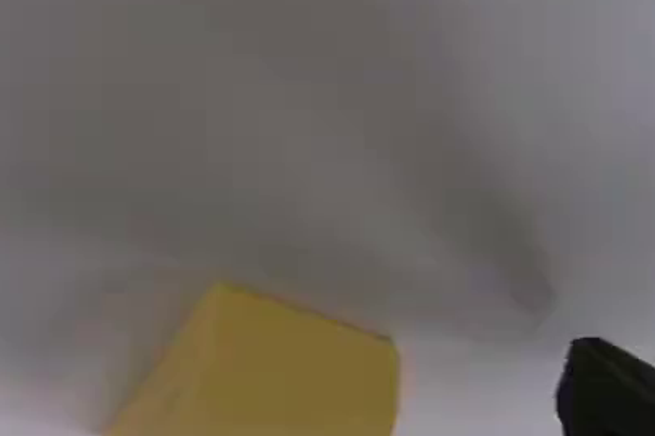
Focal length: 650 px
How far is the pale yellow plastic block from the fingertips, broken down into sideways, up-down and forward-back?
left: 0.1 cm, down: 0.1 cm and back: 0.7 cm
